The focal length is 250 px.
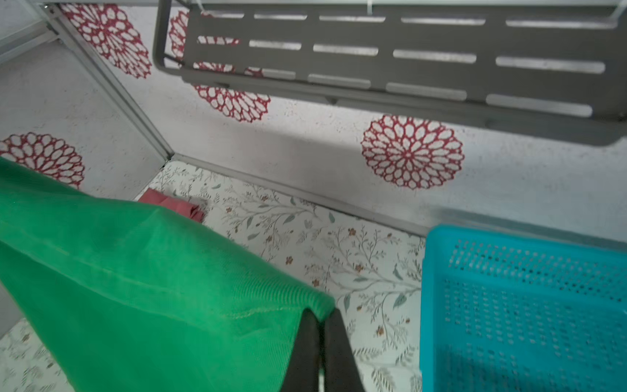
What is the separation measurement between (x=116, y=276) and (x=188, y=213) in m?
0.491

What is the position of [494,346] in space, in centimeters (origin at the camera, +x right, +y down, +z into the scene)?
(28.6, 22.1, 38.8)

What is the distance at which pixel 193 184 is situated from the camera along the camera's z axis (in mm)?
702

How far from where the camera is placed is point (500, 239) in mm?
376

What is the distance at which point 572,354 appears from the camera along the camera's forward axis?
36.5cm

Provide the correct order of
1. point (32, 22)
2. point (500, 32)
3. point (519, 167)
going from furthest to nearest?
1. point (32, 22)
2. point (519, 167)
3. point (500, 32)

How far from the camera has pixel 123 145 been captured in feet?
2.343

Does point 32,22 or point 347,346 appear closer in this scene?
point 347,346

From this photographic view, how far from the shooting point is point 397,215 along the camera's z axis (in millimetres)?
548

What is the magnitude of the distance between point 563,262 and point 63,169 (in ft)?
3.373

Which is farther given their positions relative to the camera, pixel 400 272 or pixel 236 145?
pixel 236 145

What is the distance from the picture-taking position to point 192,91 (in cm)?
53.5

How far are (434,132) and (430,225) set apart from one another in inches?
8.72

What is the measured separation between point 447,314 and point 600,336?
215 mm

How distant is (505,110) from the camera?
19.9cm

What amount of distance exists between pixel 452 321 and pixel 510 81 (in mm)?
367

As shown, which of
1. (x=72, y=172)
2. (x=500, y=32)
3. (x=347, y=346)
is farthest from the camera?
(x=72, y=172)

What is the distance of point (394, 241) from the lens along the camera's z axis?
20.11 inches

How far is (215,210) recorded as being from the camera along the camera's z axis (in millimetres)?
637

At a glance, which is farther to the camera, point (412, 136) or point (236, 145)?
point (236, 145)

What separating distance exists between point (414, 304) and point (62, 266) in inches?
18.16

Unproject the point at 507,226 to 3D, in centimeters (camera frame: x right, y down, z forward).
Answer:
(36.1, 5.2, 44.5)

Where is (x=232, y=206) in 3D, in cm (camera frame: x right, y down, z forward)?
(-20.5, 2.3, 63.5)
